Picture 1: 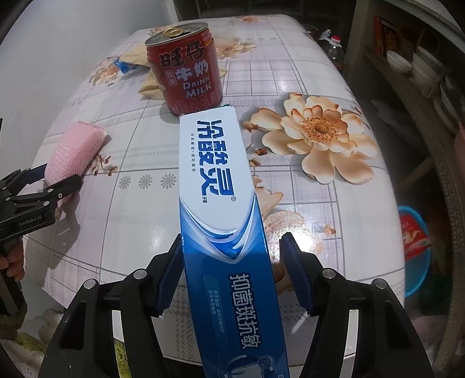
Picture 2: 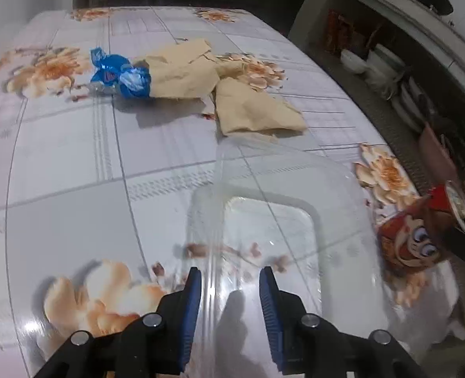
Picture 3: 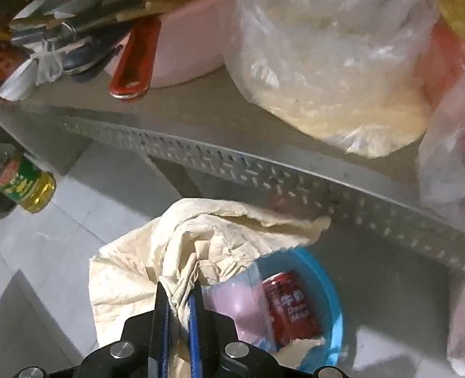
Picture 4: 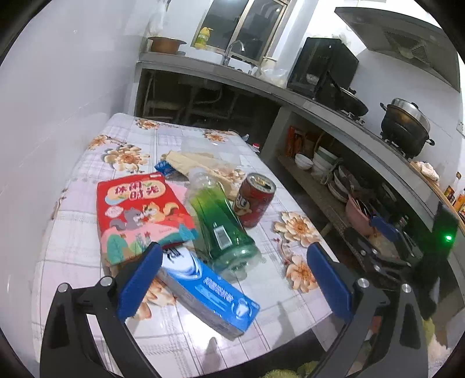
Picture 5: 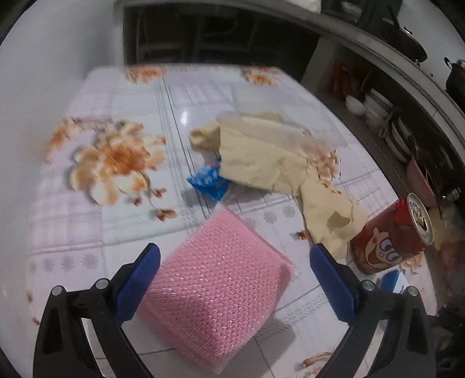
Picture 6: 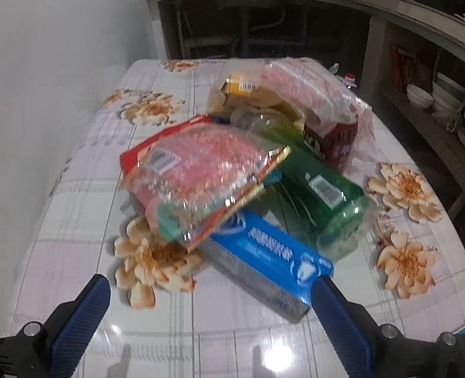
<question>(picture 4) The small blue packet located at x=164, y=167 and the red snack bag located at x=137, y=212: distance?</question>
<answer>15.7 cm</answer>
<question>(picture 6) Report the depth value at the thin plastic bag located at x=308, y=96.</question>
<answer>Looks like 22.5 cm.</answer>
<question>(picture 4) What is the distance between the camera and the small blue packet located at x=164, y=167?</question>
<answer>The camera is 36.0 cm from the small blue packet located at x=164, y=167.</answer>
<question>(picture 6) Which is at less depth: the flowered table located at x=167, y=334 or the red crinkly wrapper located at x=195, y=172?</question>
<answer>The flowered table is closest.</answer>
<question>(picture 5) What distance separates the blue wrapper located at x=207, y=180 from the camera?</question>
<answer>The blue wrapper located at x=207, y=180 sits about 14.6 cm away.</answer>
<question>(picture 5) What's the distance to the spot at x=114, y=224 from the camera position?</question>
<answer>Somewhere near 14.1 cm.</answer>
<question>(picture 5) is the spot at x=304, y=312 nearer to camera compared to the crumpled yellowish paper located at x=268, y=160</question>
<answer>yes</answer>
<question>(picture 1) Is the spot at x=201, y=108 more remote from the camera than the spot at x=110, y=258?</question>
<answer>yes</answer>
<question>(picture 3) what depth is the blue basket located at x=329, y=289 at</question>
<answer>I'd estimate 29.8 cm.</answer>
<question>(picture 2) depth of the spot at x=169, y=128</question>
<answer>I'd say 20.2 cm.</answer>
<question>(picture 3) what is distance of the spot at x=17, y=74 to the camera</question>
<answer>54.3 cm.</answer>
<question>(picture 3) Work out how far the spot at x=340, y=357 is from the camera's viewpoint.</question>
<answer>The spot at x=340, y=357 sits about 41.5 cm away.</answer>
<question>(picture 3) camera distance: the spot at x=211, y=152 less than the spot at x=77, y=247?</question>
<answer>yes</answer>
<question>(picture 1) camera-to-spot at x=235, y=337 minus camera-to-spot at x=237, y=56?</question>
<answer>Looks like -17.3 cm.</answer>
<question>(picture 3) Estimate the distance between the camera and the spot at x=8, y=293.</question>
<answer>It's about 74.1 cm away.</answer>
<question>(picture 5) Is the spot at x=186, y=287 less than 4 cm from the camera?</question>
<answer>no</answer>
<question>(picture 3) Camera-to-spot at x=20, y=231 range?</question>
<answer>Close to 88.4 cm.</answer>
